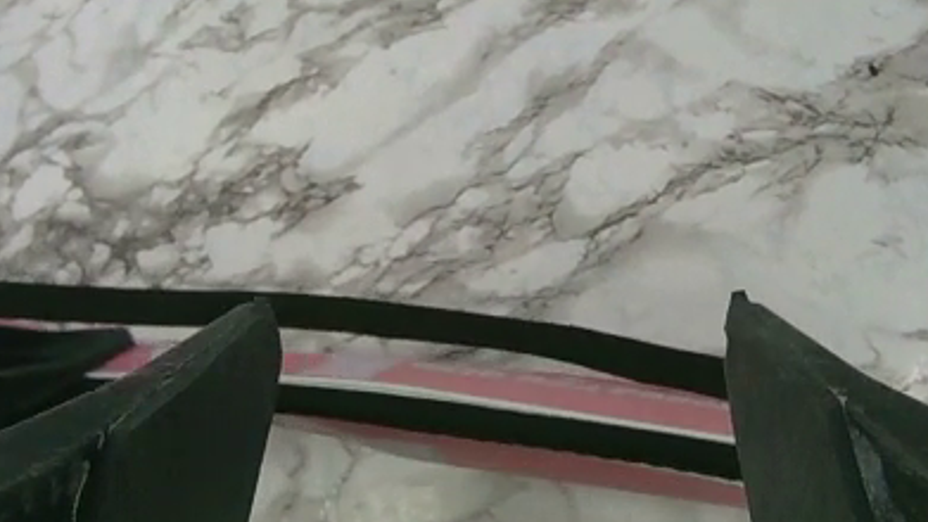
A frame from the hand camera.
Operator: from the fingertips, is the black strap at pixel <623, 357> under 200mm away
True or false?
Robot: False.
